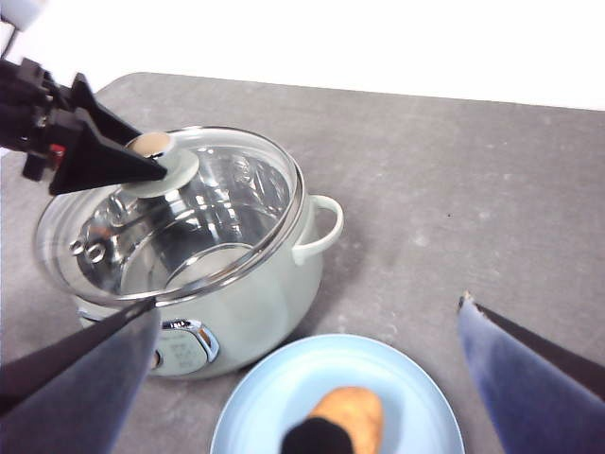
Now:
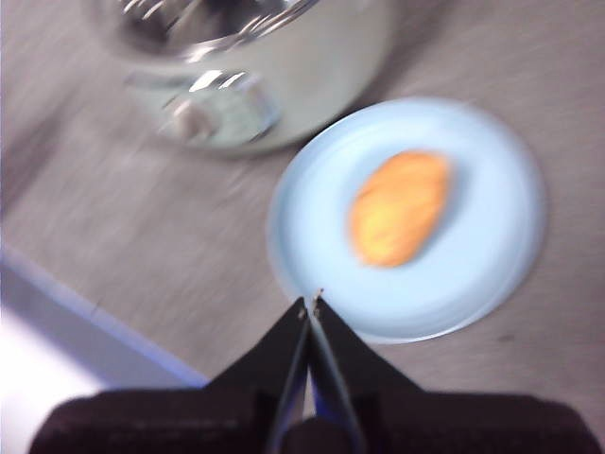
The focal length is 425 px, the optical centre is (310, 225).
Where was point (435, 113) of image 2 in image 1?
[368, 344]
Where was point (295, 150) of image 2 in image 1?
[236, 376]
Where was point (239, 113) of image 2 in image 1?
[189, 348]
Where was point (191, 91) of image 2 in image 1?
hidden
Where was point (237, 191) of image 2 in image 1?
[176, 418]
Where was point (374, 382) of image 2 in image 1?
on the gripper
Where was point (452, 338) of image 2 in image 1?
out of view
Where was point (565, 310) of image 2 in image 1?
out of view
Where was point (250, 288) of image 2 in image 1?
out of view
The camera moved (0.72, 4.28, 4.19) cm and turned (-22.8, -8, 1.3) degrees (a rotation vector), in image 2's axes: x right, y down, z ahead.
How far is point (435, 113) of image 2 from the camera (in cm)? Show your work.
Match in image 1: (368, 344)
Lens distortion: small
With the camera's turn undone = (368, 344) rotated by (22.8, 8, -1.3) degrees = (429, 170)
Parallax in y = 170 − 113 = 57 px
Pixels from centre = 170 − 225 = -55 px
Depth = (focal length × move down − pixels from centre × move ahead) ÷ parallax = (425 × 4.28 − (-55) × 4.19) ÷ 57 = (1819 − (-230.45)) ÷ 57 = 2049.45 ÷ 57 = 36.0 cm
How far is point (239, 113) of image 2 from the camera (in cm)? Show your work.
Match in image 1: (189, 348)
Lens distortion: small
With the camera's turn undone = (189, 348) rotated by (22.8, 8, -1.3) degrees = (255, 176)
Parallax in y = 176 − 113 = 63 px
Pixels from centre = 176 − 225 = -49 px
Depth = (focal length × move down − pixels from centre × move ahead) ÷ parallax = (425 × 4.28 − (-49) × 4.19) ÷ 63 = (1819 − (-205.31)) ÷ 63 = 2024.31 ÷ 63 = 32.1 cm
